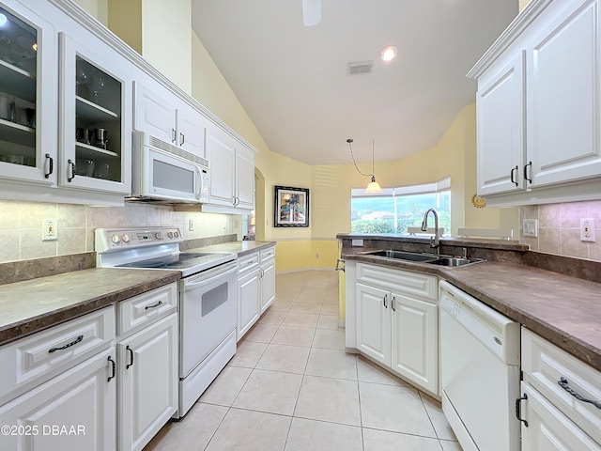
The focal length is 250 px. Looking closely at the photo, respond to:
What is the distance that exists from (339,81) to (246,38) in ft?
4.32

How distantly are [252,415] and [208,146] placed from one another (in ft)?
7.33

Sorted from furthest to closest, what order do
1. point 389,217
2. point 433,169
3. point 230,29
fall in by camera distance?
point 389,217 > point 433,169 > point 230,29

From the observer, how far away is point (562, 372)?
0.72m

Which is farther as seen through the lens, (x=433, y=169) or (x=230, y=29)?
(x=433, y=169)

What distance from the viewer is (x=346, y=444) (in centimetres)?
139

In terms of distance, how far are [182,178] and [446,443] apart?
7.94 ft

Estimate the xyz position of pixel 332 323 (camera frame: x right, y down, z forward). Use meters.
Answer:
(0.39, 1.18, 3.06)

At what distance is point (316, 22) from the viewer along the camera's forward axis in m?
1.96

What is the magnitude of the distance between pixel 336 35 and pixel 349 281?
2.73 meters

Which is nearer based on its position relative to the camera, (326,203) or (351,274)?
(351,274)

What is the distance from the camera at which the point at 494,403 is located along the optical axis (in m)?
1.00

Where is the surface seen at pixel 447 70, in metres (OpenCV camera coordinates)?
(1.88, -1.97, 3.24)

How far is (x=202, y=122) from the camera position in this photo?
2383mm

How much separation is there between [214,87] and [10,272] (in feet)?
9.80

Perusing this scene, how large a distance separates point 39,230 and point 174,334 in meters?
0.90

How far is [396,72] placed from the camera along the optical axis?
333cm

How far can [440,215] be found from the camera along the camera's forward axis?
16.3 feet

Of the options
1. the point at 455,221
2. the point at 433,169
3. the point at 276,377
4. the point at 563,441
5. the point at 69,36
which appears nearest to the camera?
the point at 563,441

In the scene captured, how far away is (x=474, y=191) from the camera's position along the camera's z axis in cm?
376

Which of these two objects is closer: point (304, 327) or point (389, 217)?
point (304, 327)

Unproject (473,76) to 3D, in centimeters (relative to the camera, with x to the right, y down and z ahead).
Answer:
(119, -102, 174)

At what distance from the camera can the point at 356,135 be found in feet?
16.0
